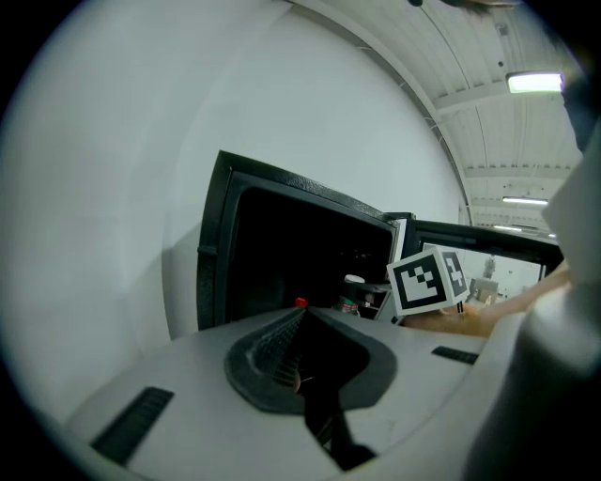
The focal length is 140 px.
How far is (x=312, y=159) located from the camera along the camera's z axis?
55.9 cm

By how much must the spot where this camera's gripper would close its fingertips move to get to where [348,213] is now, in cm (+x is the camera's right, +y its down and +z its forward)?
(6.6, -9.4, 11.5)

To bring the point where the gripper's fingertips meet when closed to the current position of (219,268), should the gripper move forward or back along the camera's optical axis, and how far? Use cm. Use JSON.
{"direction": "forward", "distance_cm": 3.7}

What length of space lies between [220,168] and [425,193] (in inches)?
67.31

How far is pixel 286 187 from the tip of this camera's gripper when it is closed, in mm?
138

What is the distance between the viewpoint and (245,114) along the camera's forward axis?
1.360 ft

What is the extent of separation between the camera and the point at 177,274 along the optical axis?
0.389 m

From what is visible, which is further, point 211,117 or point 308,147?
point 308,147

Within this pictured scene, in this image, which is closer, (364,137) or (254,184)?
(254,184)

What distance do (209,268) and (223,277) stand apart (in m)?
0.019

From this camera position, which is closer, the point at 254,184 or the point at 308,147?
the point at 254,184

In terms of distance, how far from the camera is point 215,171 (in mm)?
134

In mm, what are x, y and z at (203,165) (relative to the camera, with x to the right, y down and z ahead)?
(-335, -243, 388)

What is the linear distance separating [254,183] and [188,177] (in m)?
0.410

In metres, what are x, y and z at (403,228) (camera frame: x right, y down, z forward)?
(0.230, -0.022, 0.288)

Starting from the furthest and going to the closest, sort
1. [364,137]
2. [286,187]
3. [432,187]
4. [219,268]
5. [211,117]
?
[432,187]
[364,137]
[211,117]
[286,187]
[219,268]

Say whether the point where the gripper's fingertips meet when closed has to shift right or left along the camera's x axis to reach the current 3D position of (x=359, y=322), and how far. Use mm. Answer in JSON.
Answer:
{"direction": "right", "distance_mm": 28}

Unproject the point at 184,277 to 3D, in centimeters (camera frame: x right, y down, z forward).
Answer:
(-41.3, 13.7, 40.0)

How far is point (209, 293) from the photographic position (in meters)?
0.142

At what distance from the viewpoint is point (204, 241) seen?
13.7 centimetres

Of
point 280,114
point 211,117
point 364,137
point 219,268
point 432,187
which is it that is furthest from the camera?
point 432,187

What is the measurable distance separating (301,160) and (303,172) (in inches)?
2.07

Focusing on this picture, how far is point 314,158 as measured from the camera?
0.562 metres

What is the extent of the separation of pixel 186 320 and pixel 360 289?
2.015ft

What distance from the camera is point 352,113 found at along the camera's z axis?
0.631 m

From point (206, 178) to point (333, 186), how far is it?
51.5 centimetres

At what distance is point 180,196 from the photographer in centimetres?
36.9
